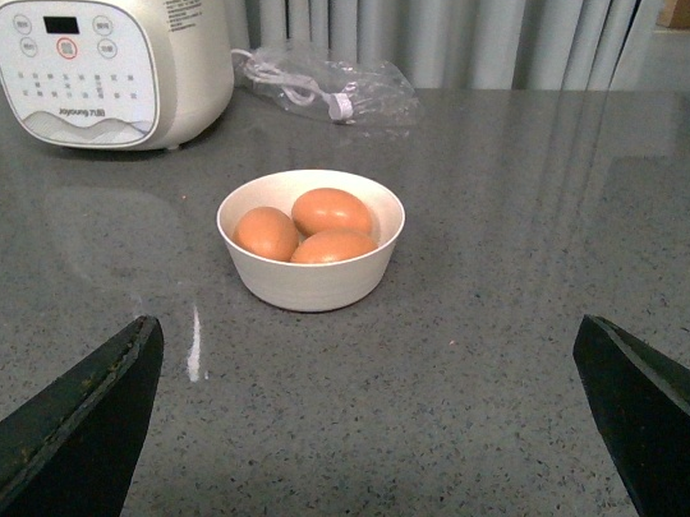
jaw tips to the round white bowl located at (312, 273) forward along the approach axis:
150 mm
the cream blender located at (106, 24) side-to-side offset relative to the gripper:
188 mm left
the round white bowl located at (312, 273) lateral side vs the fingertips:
left
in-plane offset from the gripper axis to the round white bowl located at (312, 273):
12 mm left, then 97 mm down
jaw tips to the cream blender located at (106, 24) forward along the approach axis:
372 mm
